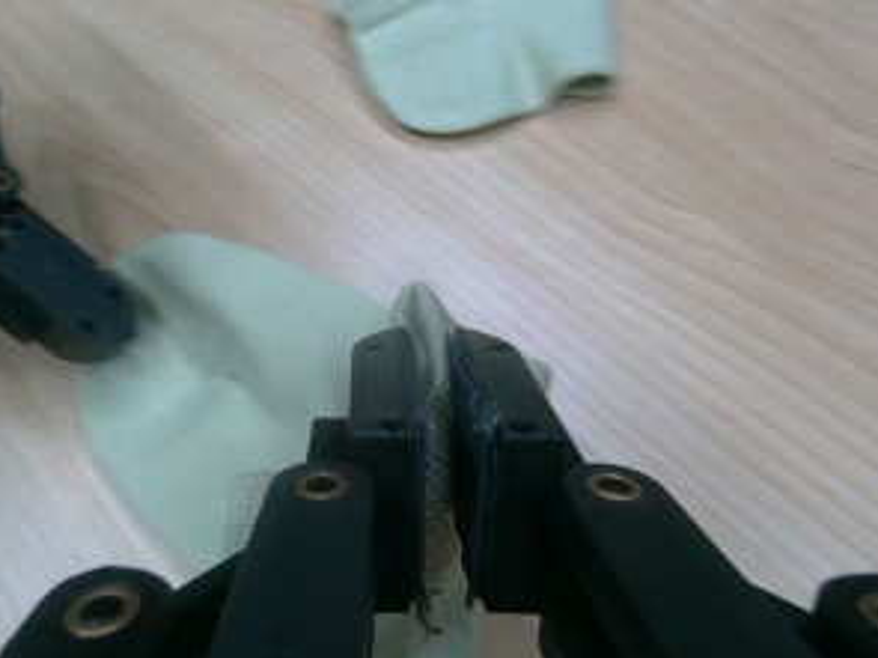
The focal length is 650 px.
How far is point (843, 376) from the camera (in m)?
0.164
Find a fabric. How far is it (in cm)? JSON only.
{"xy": [474, 64], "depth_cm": 22.0}
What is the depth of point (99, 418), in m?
0.168
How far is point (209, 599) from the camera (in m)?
0.063
